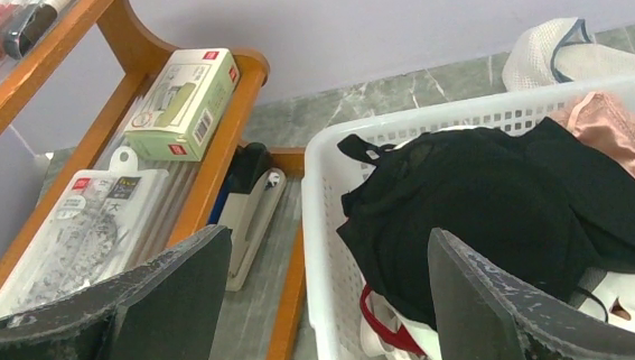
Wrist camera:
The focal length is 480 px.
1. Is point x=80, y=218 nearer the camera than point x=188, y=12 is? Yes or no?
Yes.
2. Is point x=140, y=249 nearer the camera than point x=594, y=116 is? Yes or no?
Yes.
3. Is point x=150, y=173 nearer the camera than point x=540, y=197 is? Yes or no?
No.
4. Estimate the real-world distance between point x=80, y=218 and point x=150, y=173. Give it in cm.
Approximately 6.1 cm.
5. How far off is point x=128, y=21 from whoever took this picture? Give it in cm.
Approximately 45.0 cm.
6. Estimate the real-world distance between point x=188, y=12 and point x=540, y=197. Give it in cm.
Approximately 46.4 cm.
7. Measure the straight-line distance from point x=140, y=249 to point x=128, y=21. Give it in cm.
Approximately 22.2 cm.
